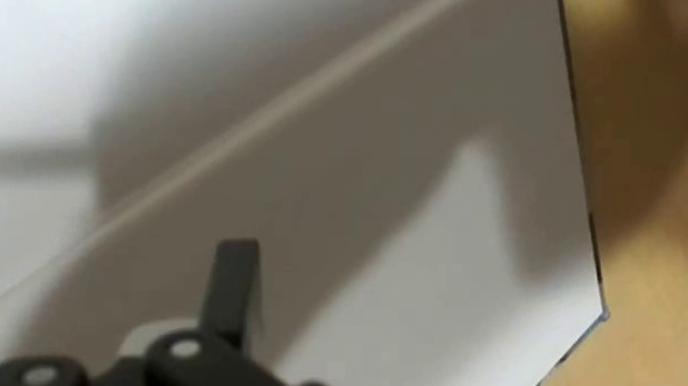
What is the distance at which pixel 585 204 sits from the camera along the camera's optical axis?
0.36m

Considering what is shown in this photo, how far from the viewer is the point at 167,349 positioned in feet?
0.38

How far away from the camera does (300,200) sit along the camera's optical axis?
252mm

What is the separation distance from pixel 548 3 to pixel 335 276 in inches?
5.21

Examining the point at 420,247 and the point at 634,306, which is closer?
the point at 420,247

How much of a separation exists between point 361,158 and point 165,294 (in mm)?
77

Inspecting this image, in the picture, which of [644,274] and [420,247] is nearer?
[420,247]

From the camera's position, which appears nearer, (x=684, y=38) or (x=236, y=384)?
(x=236, y=384)

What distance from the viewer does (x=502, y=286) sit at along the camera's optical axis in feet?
1.09

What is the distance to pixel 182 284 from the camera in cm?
23.0

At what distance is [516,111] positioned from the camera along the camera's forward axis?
1.018 feet

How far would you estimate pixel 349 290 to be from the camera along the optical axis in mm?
275

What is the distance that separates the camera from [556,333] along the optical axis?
1.199ft

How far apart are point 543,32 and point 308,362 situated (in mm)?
151

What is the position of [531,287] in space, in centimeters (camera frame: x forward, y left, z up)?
(34.5, -7.9, -4.0)

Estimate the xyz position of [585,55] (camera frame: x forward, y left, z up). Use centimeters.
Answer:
(37.9, -11.1, 6.4)

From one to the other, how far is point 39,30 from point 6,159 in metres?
0.03

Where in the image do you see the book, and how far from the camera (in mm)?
(327, 237), 263 mm
